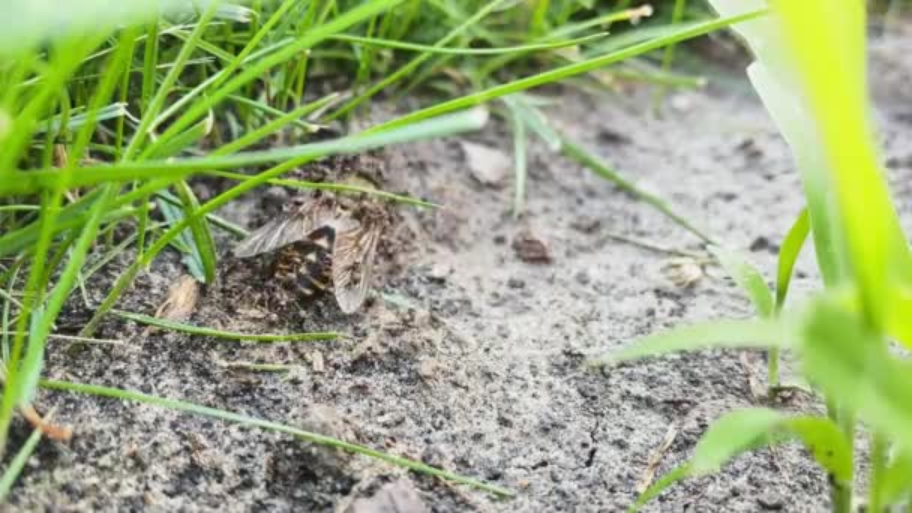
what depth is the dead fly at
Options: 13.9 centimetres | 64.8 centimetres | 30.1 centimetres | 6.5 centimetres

13.9 centimetres

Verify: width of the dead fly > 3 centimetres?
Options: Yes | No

No

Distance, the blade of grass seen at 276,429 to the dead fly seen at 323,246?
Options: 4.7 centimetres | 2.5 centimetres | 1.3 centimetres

2.5 centimetres

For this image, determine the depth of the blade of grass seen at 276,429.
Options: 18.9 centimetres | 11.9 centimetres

11.9 centimetres

